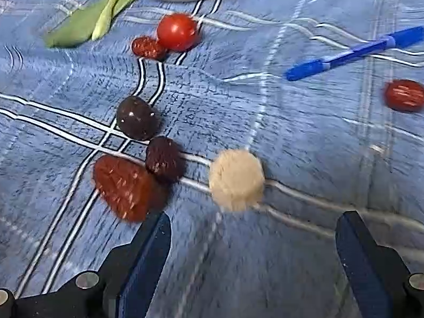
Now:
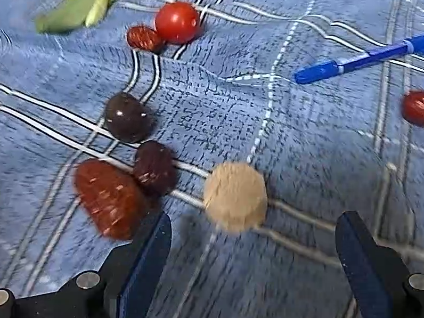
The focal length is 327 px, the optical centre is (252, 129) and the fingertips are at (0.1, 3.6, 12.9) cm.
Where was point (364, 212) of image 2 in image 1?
[354, 191]
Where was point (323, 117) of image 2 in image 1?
[311, 108]
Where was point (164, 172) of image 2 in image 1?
[173, 163]
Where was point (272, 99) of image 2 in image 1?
[266, 95]
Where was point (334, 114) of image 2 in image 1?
[322, 105]
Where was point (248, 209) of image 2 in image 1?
[248, 190]
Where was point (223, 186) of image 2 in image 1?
[226, 172]
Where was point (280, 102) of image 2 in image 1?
[273, 97]
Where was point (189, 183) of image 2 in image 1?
[196, 171]
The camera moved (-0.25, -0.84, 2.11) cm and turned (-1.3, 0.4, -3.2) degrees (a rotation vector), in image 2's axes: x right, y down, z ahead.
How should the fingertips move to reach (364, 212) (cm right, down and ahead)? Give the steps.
Match in image 1: (354, 191)
Lens distortion: too large to triangulate
Depth by eye ≈ 13.6 cm
Right of the camera ≈ 5.0 cm
Down from the camera ≈ 3.7 cm
From the fingertips = (right, down, depth) - fingertips = (5.0, 3.7, 13.6) - (0.1, 3.6, 12.9) = (4.9, 0.1, 0.7) cm
Between the fingers? maybe
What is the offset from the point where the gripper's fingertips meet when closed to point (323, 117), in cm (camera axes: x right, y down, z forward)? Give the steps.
Match in image 1: (311, 108)
Lens distortion: small
Without the rotation = (311, 108) rotated by (1.3, -0.4, 3.2) degrees = (310, 104)
Shift in x = 310 - 323 = -13 px
Pixels from centre = 310 - 252 = 58 px
Depth = (focal length * move right - pixels from centre * move ahead) / shift = (327 * (-0.25) - 58 * 2.11) / (-13) = (-81.75 - 122.38) / (-13) = -204.13 / (-13) = 15.7 cm
Right of the camera = (x - centre x) * depth / focal length = (323 - 252) * 15.7 / 327 = 3.4 cm
Down from the camera = (y - centre y) * depth / focal length = (117 - 129) * 15.7 / 327 = -0.6 cm
From the fingertips = (right, down, depth) - fingertips = (3.4, -0.6, 15.7) - (0.1, 3.6, 12.9) = (3.3, -4.2, 2.8) cm
Between the fingers? no
